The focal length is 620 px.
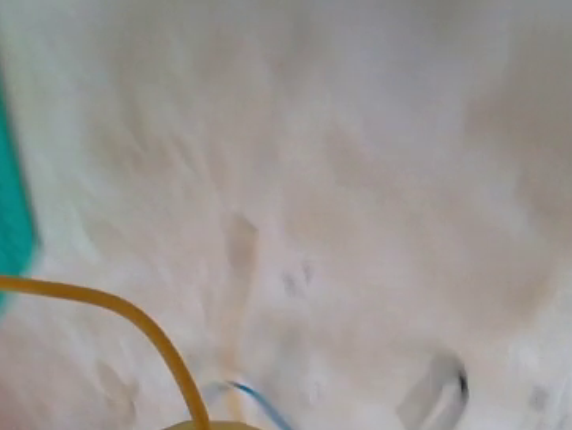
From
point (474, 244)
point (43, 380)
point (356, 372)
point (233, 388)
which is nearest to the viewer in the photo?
point (474, 244)

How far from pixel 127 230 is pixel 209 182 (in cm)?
5.4

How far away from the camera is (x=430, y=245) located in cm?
16.2

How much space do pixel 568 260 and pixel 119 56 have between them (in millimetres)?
133

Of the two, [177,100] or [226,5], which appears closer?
[226,5]

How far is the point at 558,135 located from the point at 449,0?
3.5cm

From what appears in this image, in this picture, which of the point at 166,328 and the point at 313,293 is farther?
the point at 166,328

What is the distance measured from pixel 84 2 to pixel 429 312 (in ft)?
0.440

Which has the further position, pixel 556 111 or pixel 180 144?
pixel 180 144

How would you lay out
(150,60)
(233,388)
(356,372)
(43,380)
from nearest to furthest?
(150,60) < (356,372) < (233,388) < (43,380)

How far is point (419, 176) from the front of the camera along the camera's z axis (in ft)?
0.502

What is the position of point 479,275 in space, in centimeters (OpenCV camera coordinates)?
(4.7, 1.5, 15.9)

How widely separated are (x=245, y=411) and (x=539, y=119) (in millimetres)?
166

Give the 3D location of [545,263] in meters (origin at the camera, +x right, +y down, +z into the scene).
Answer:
(0.058, 0.011, 0.148)

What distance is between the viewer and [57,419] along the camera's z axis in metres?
0.377

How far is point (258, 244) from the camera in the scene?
0.640ft

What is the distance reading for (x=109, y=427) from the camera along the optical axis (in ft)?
1.100

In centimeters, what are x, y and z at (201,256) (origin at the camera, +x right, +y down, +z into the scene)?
(-2.9, 1.5, 21.4)

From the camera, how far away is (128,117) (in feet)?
0.645

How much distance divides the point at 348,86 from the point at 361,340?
0.265 ft

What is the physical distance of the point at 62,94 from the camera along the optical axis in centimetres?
20.9

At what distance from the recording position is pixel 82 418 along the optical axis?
1.152 feet

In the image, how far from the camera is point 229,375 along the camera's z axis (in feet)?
0.792
